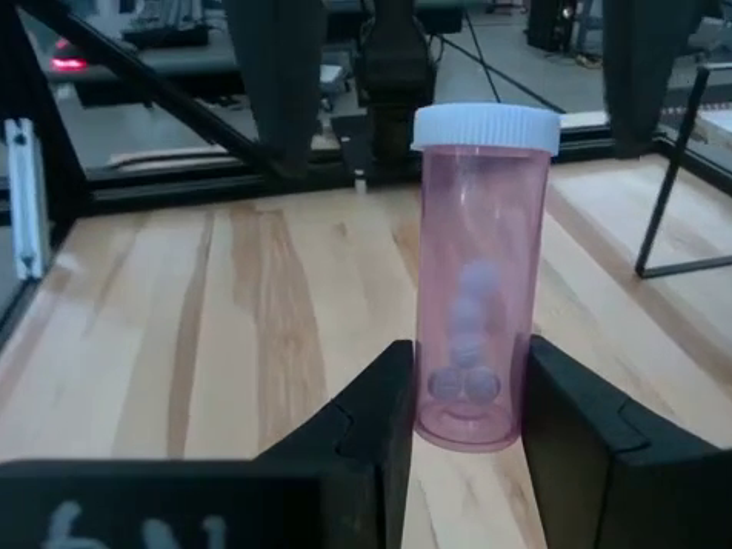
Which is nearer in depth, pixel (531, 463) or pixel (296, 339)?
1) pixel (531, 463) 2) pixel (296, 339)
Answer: 1
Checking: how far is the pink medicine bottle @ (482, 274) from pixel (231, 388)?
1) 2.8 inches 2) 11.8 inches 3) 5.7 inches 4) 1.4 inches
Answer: 2
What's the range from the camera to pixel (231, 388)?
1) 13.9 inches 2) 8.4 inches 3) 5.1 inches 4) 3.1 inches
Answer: 1
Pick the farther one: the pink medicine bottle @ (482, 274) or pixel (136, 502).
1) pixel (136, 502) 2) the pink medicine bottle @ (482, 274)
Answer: 2
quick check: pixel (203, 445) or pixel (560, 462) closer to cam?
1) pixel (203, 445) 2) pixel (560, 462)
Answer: 2
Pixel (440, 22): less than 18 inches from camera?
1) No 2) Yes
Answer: 1
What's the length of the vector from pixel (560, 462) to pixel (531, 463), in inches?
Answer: 0.6 inches
